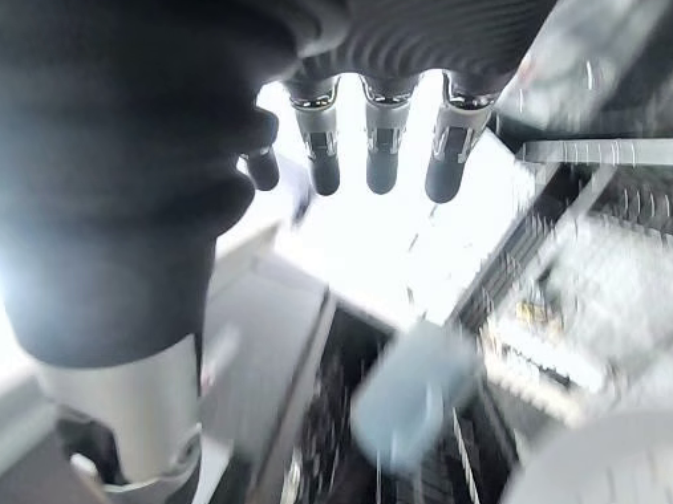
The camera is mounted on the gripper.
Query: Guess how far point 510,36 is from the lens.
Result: approx. 7.5 centimetres
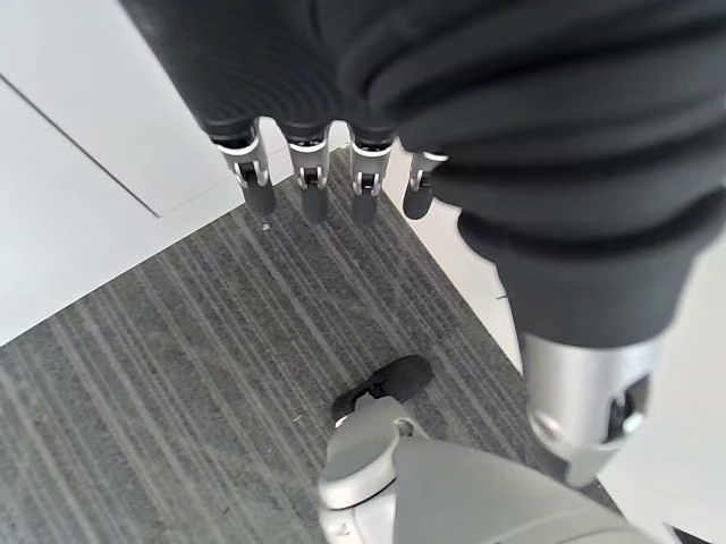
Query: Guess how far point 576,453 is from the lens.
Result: approx. 9.9 centimetres
